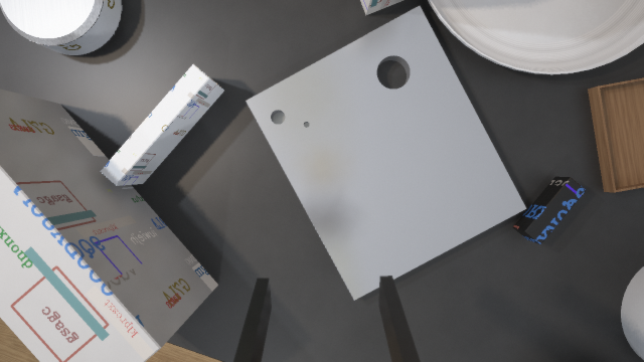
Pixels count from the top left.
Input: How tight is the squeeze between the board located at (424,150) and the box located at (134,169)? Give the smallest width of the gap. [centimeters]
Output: 2.4 cm
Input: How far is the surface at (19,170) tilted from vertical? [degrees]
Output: 0°
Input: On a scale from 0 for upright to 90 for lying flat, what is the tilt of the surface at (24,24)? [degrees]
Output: 89°
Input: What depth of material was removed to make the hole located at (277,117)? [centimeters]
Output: 1.2 cm
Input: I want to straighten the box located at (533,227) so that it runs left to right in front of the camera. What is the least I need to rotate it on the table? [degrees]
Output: 51°
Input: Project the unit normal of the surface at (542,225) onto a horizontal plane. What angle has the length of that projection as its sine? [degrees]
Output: 0°
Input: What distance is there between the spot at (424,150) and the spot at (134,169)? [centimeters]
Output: 23.7 cm
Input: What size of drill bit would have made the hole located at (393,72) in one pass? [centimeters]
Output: 2.8 cm
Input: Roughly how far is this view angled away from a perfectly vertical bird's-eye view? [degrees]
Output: 2°
